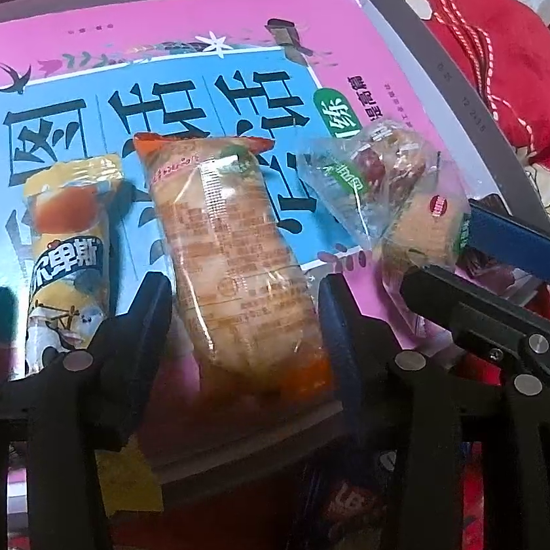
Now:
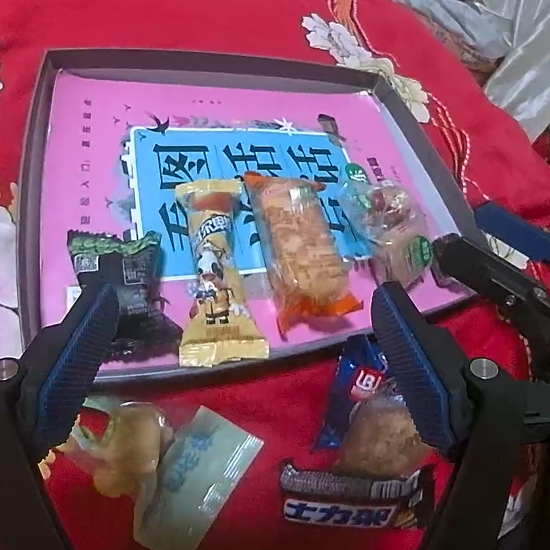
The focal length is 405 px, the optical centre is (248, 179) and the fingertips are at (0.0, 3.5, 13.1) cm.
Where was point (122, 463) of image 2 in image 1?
out of view
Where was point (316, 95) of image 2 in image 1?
out of view
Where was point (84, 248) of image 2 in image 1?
out of view
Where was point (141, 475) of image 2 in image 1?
out of view
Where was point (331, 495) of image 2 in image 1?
out of view
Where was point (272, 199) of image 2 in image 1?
[170, 187]
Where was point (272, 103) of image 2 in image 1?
[191, 13]
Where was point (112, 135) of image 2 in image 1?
out of view
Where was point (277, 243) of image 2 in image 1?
[181, 275]
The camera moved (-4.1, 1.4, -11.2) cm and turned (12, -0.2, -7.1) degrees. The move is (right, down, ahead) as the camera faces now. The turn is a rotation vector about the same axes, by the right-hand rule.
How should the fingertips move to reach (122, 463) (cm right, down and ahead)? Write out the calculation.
In image 1: out of view, so can't triangulate
Estimated depth ≈ 12.9 cm
Right of the camera ≈ -5.1 cm
Down from the camera ≈ 11.6 cm
From the fingertips = (right, down, depth) - fingertips = (-5.1, 11.6, 12.9) - (0.0, 3.5, 13.1) = (-5.1, 8.1, -0.2) cm
Between the fingers? no
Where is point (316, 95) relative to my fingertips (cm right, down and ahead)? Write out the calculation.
In image 1: out of view, so can't triangulate
Estimated depth ≈ 36.0 cm
Right of the camera ≈ 6.2 cm
Down from the camera ≈ -7.7 cm
From the fingertips = (right, down, depth) - fingertips = (6.2, -7.7, 36.0) - (0.0, 3.5, 13.1) = (6.2, -11.2, 22.9) cm
Between the fingers? no
